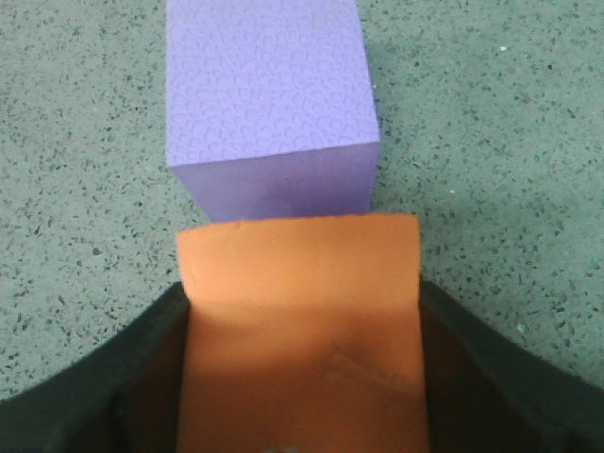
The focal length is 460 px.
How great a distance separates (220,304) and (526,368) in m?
0.061

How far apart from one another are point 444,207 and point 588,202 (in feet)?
0.175

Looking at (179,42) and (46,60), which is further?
(46,60)

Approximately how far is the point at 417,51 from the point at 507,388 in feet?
0.554

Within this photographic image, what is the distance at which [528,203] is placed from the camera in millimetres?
178

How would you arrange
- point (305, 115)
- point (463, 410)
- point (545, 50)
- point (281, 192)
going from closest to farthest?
point (463, 410) < point (305, 115) < point (281, 192) < point (545, 50)

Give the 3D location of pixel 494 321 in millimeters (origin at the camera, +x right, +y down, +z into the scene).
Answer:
(68, 41, 164)

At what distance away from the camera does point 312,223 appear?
0.104m

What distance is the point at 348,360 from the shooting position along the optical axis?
0.327 feet

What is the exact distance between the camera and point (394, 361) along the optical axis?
100mm

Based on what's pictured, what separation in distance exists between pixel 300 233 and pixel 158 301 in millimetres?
35

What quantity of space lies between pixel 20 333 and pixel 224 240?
0.121m

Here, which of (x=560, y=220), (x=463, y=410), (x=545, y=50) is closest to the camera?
(x=463, y=410)

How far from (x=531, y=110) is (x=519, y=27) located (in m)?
0.043

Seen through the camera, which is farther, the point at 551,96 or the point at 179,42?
the point at 551,96

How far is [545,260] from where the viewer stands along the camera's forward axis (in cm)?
17.0

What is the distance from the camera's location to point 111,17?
23.0 cm

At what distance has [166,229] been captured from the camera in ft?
0.611

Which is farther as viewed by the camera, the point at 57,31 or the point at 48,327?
the point at 57,31

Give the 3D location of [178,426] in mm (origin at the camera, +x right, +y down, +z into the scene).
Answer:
(-26, 47, 98)

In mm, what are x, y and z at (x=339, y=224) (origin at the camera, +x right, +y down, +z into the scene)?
(8, 4, 104)

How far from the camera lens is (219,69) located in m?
0.140

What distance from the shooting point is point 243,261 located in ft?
0.338
